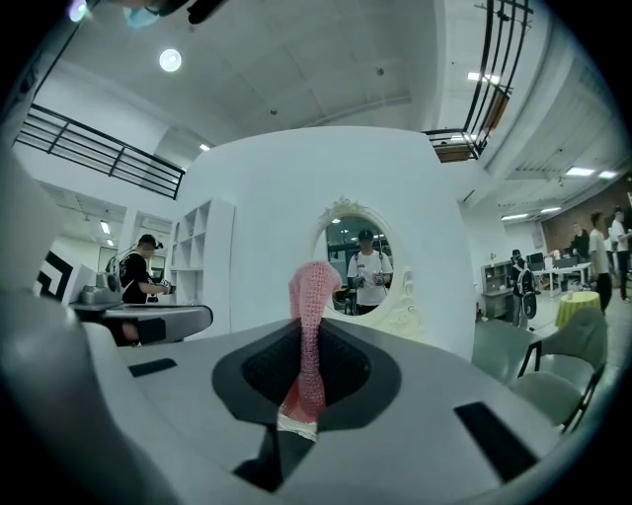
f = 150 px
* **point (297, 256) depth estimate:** 91.7 centimeters
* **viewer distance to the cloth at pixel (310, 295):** 9.9 centimeters
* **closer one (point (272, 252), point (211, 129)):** Point (272, 252)
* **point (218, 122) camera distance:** 336.9 centimeters
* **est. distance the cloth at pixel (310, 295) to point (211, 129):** 570.5 centimeters
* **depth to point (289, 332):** 8.1 centimeters
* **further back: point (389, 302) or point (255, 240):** Point (255, 240)
